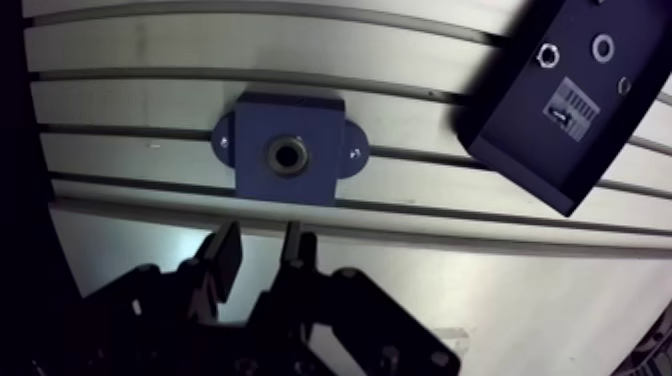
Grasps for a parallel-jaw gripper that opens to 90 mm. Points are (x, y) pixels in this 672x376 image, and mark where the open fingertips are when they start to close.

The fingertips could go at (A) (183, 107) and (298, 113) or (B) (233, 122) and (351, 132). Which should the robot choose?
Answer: B

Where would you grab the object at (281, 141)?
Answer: [[230, 141], [351, 153]]

